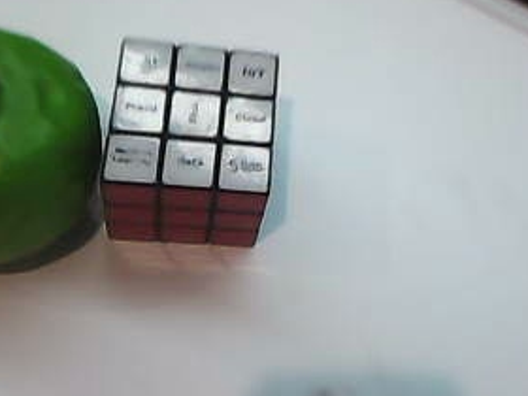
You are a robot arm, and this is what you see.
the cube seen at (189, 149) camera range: 29.7 centimeters
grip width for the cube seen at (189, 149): 5.6 centimeters
